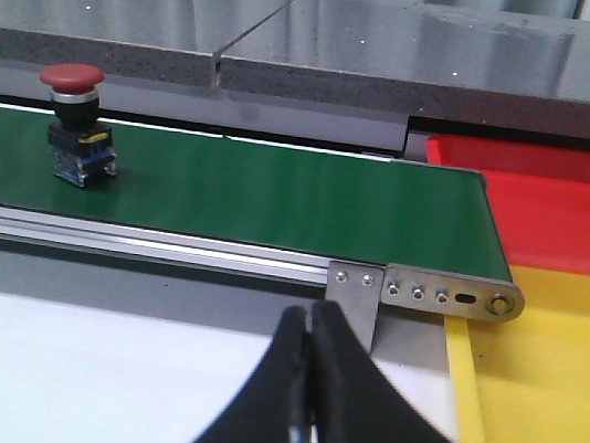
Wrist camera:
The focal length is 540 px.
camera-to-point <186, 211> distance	0.357 m
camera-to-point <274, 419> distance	0.073 m
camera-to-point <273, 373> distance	0.085 m
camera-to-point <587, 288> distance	0.396 m
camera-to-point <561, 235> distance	0.497 m
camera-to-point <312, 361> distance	0.091 m
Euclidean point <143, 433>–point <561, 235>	0.393 m
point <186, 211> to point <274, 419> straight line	0.294 m
